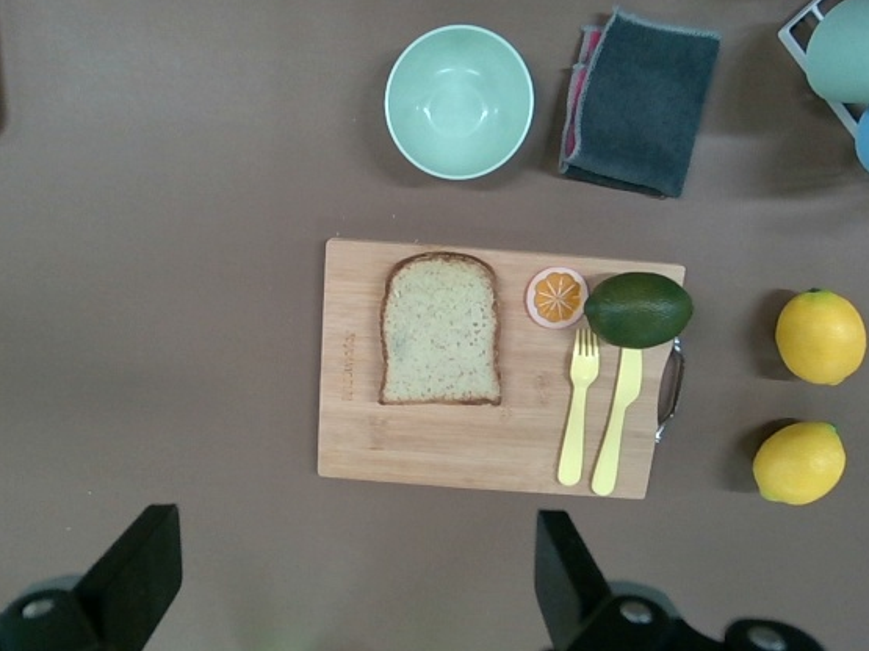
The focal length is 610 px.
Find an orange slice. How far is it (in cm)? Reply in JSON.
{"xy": [558, 291], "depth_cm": 55.2}
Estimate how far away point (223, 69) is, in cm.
53.6
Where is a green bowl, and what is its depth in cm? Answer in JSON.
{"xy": [459, 96], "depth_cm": 52.1}
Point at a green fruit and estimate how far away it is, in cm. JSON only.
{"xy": [638, 309], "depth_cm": 49.8}
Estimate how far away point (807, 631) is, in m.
0.638
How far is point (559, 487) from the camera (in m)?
0.600
